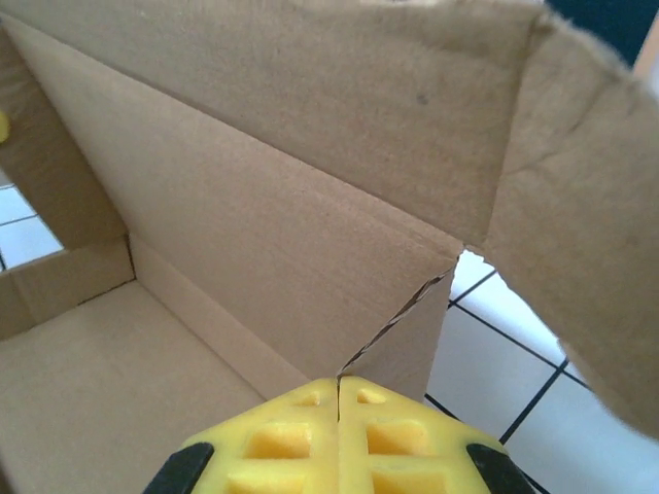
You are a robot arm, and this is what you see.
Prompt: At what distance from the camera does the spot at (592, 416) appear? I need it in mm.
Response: Depth: 282 millimeters.

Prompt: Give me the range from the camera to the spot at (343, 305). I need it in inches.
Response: Maybe 5.5 inches.

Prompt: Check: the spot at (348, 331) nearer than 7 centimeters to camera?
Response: No

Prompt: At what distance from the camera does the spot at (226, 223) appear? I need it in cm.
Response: 17.0 centimeters.

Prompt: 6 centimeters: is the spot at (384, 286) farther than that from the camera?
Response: Yes

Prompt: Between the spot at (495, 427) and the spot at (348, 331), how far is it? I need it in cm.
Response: About 18.7 centimeters apart.

